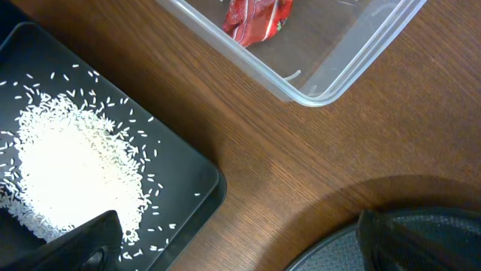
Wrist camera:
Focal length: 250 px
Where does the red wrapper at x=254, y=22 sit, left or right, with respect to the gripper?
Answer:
right
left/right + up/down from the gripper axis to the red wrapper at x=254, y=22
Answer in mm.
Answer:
right: 12 / up: 68
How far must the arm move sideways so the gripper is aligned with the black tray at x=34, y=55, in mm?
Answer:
left: 202
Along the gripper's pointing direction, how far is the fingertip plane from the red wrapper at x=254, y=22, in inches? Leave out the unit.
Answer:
6.6
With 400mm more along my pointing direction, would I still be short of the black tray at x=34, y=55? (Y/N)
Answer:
N.
